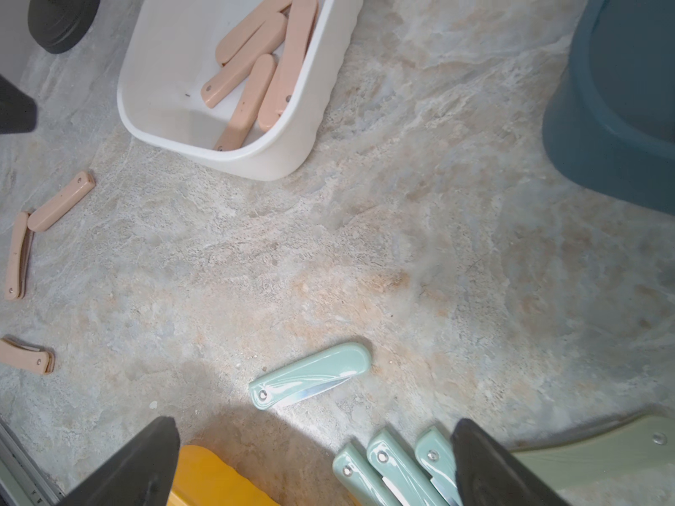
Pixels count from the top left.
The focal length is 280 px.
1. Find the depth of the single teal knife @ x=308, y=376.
Roughly 209 mm.
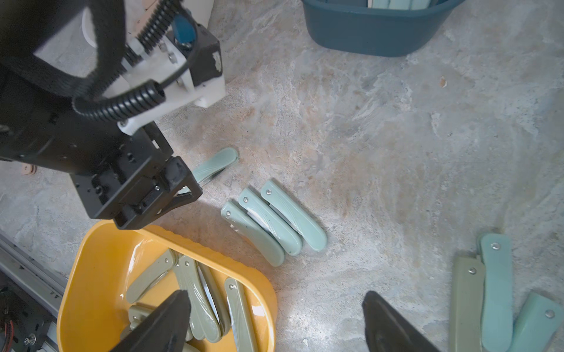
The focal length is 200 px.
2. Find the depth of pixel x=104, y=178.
Roughly 151 mm.
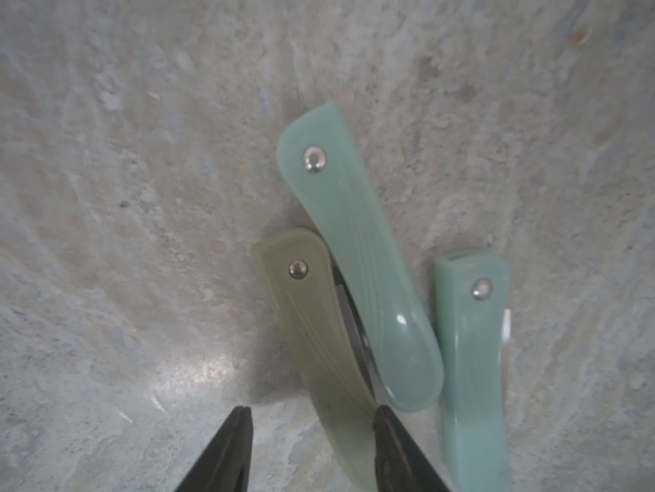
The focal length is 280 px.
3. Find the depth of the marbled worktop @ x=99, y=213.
Roughly 85 mm.
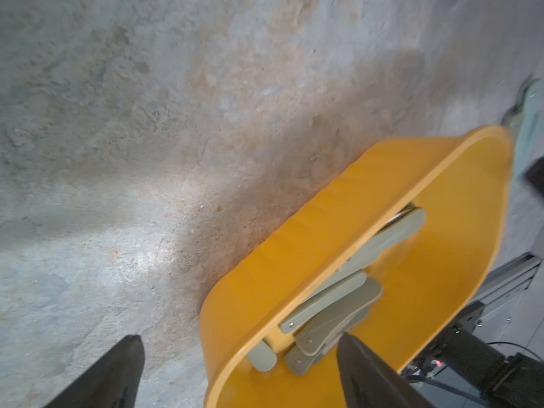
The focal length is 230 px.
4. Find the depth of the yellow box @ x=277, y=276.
Roughly 134 mm.
